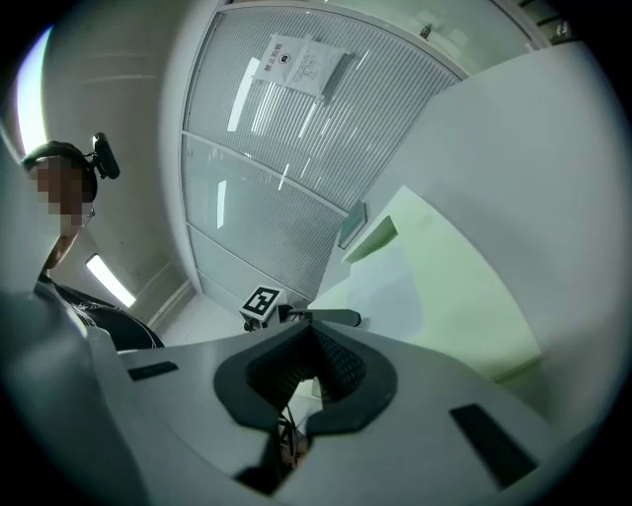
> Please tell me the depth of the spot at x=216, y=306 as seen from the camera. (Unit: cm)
295.7
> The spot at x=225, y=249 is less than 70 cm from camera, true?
no
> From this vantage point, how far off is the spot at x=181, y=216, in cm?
150.0
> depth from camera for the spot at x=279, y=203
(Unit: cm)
108.6
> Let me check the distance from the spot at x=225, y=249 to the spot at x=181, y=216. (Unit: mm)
768
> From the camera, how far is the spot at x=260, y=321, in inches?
8.1
